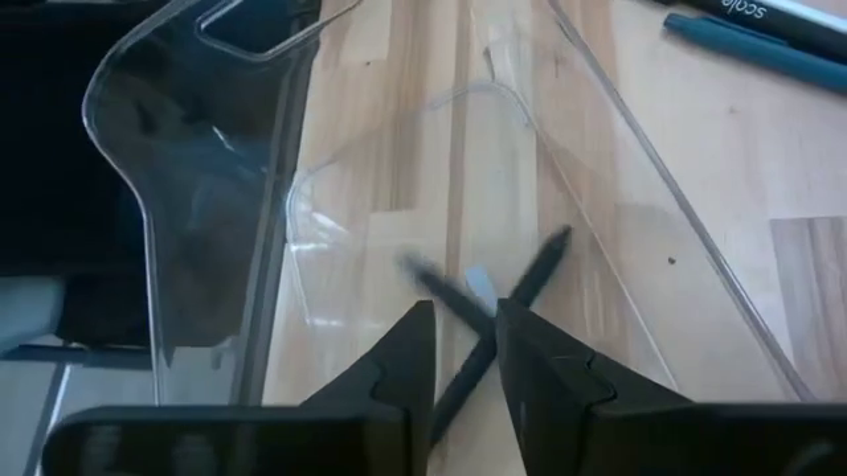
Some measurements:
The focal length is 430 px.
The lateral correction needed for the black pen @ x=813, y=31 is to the right.
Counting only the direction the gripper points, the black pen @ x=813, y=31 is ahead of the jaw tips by 9.9 cm.
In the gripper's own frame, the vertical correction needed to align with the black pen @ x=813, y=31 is 7.4 cm up.
